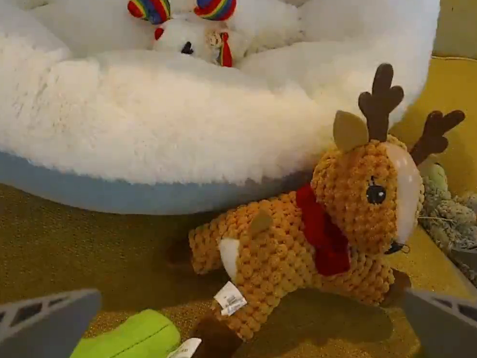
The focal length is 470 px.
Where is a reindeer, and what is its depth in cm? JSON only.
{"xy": [326, 236], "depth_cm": 27.9}
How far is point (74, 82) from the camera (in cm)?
25.9
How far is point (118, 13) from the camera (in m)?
0.405
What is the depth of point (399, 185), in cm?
26.7
